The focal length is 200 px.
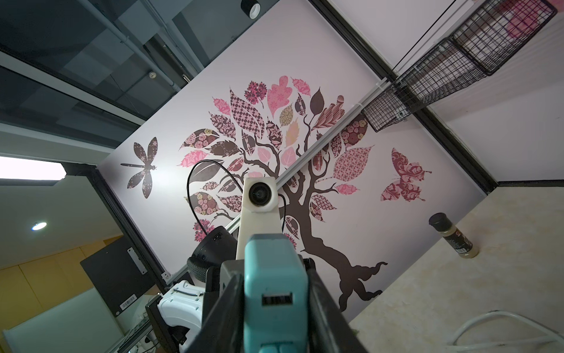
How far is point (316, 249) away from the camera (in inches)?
27.65

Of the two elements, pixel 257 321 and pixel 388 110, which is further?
pixel 388 110

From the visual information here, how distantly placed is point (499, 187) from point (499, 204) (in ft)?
0.26

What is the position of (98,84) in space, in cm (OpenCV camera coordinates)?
(-178.5, -82.7, 183.0)

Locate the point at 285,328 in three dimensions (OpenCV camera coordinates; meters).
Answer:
(0.001, 0.056, 0.081)

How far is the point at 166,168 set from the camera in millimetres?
701

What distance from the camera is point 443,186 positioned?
696mm

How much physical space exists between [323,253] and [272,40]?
730 millimetres

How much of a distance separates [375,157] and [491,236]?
33.6 cm

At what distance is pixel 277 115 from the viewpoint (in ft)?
2.31

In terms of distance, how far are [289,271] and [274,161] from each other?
2.051 feet

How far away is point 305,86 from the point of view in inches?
27.84

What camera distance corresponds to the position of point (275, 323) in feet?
0.26

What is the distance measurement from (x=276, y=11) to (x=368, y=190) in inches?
27.10

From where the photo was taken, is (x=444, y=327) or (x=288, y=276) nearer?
(x=288, y=276)

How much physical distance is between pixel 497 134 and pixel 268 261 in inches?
30.52

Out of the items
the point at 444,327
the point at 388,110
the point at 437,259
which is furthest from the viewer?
the point at 388,110

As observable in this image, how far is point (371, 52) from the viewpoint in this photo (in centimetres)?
68.3

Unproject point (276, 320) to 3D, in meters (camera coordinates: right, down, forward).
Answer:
(-0.002, 0.053, 0.080)

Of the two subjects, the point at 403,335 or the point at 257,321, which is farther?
the point at 403,335

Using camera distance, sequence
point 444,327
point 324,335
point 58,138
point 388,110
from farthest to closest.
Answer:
point 58,138 > point 388,110 > point 444,327 > point 324,335

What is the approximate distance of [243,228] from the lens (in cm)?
19.0

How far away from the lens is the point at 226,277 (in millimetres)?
143
